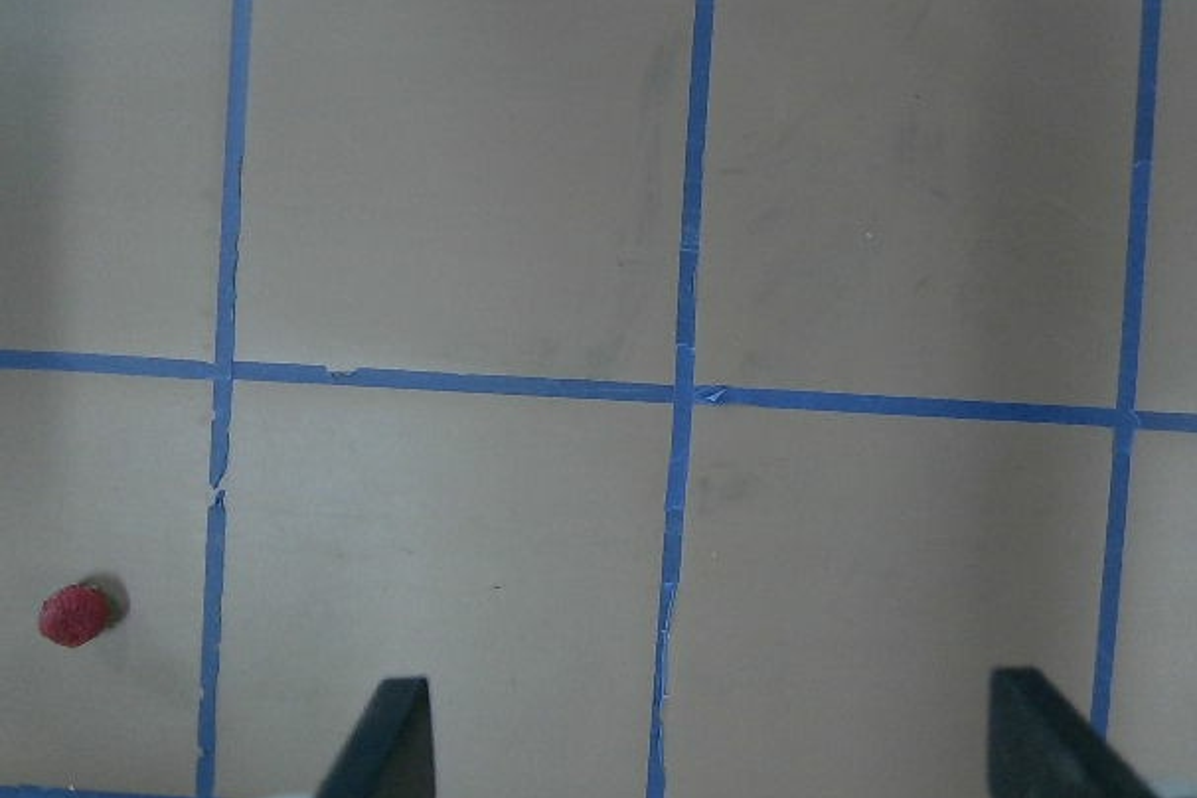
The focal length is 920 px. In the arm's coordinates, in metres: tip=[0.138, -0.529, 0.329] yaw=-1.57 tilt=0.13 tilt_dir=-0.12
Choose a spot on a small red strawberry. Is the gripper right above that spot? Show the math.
Small red strawberry: pixel (76, 613)
Spot straight below the gripper: (656, 490)
Error right in the image ~ -0.300 m
Error up in the image ~ -0.053 m
Image right, in the arm's axes = (cos(yaw), sin(yaw)) = (cos(-1.57), sin(-1.57)) = (0.001, -1.000)
Image up, in the arm's axes = (-sin(yaw), cos(yaw)) = (1.000, 0.001)
Move = error right * image right + error up * image up = -0.300 * (0.001, -1.000) + (-0.053) * (1.000, 0.001) = (-0.053, 0.300) m
Target = tip + move = (0.138, -0.529) + (-0.053, 0.300) = (0.085, -0.229) m
Distance to move = sqrt((-0.053)**2 + 0.300**2) = 0.305 m
Lined up (within 0.02 m)? 0.305 >= 0.02, so no
